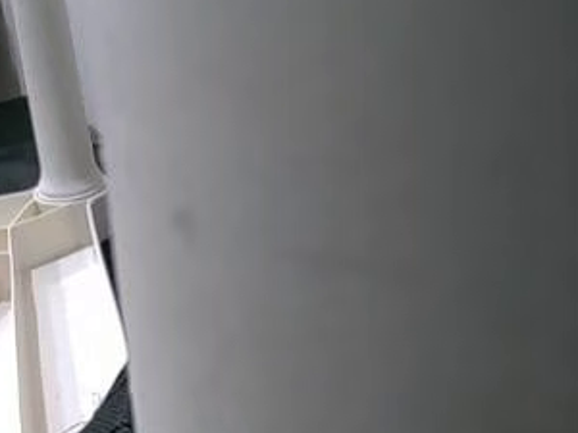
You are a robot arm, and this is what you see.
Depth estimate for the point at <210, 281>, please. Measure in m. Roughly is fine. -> It's 0.05 m away.
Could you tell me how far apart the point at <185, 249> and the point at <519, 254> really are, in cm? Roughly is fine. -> Approximately 2 cm.
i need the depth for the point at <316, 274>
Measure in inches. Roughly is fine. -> Close to 2 in.
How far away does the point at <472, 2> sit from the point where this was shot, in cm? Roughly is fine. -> That's 4 cm.
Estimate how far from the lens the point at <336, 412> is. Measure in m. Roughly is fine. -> Roughly 0.05 m from the viewpoint.
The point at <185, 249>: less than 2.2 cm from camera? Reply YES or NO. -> NO
